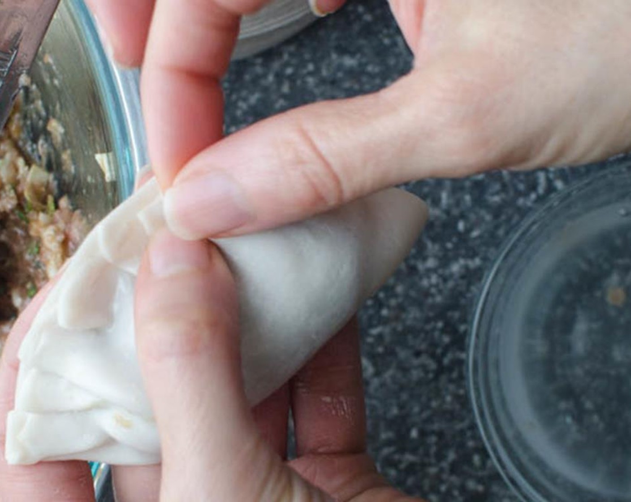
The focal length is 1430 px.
Operator: Ignore everything else; how wide is the dumpling wrapper near 273,320 in cm? Answer in JSON.
Robot: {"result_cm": 4.4}
Operator: How long do you think the dumpling wrapper near 273,320 is in cm? Answer in JSON.
Robot: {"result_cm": 8.6}
Operator: Report the depth value at the dumpling wrapper near 273,320. Use cm. Answer in JSON.
Robot: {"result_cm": 26.5}
